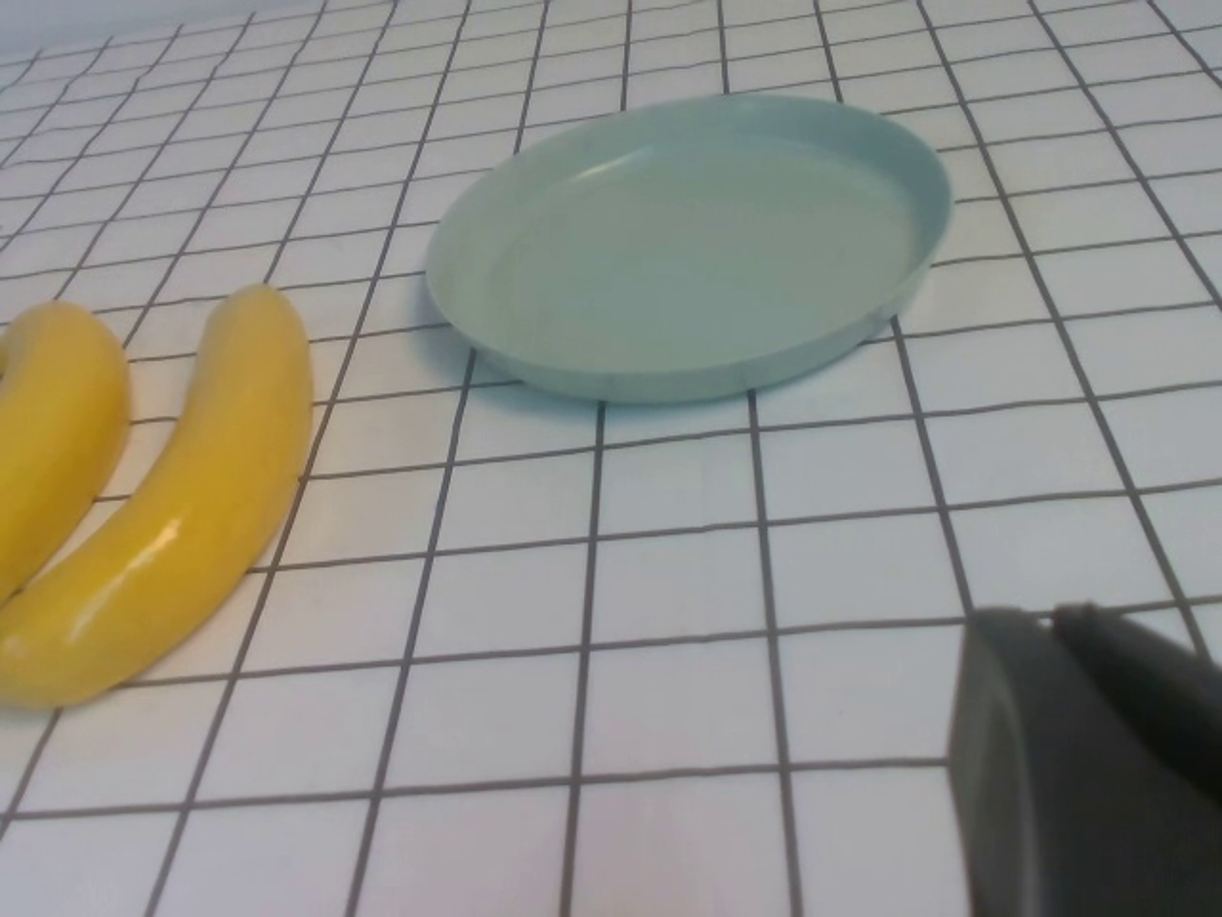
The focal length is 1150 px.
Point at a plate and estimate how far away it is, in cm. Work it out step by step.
Pixel: (707, 247)
Edge pixels: (436, 301), (951, 198)
Size in pixels = √((951 − 436)² + (301 − 198)²) = 525 px
Actual size ≈ 20.6 cm
Depth = focal length × actual size ÷ size in pixels = 1150 × 20.6 ÷ 525 = 45.1 cm
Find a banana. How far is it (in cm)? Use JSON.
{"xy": [155, 572], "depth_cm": 34.0}
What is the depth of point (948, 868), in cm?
26.1
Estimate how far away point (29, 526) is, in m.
0.385
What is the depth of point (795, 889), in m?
0.264
